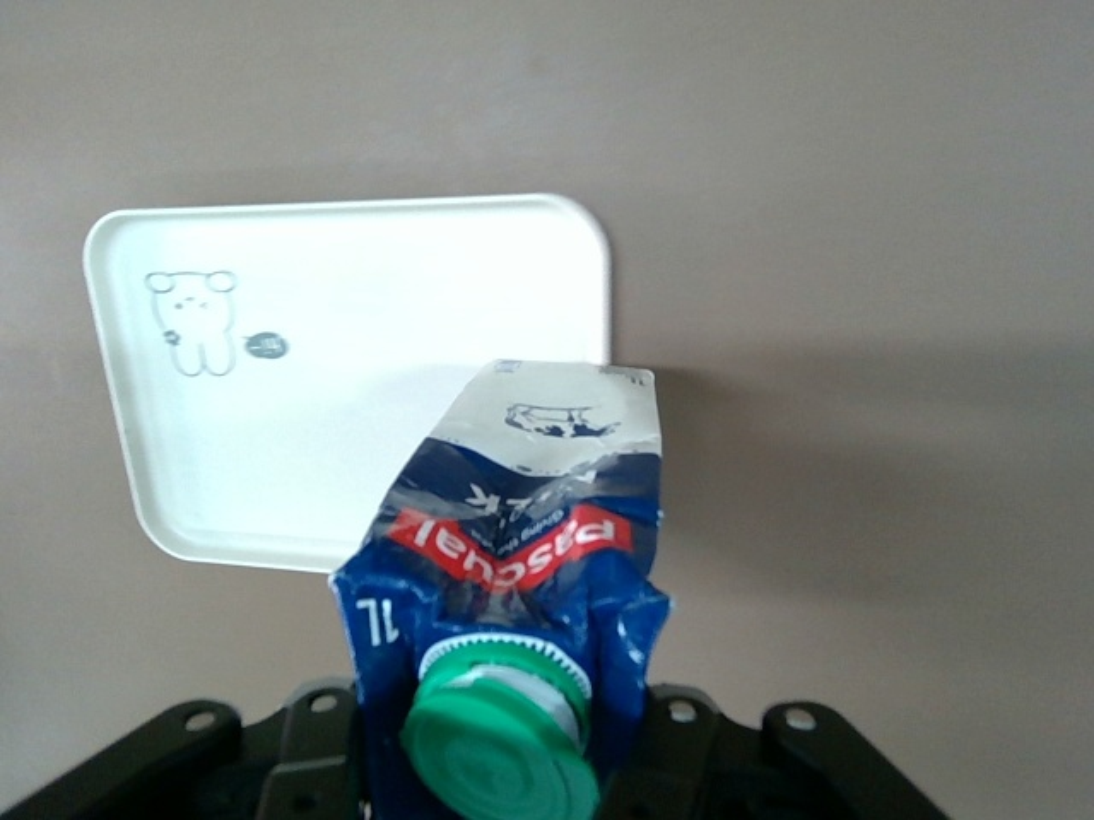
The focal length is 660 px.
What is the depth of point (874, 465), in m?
0.337
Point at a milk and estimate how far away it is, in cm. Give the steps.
Pixel: (515, 566)
Opposite edges: (334, 590), (658, 590)
Apparent size = 658 - 334 = 324 px
Physical size ≈ 5.7 cm
Depth = focal length · physical size / apparent size = 660 · 5.7 / 324 = 11.6 cm
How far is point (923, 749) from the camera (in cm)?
37.0
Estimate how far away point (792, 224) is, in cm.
31.6
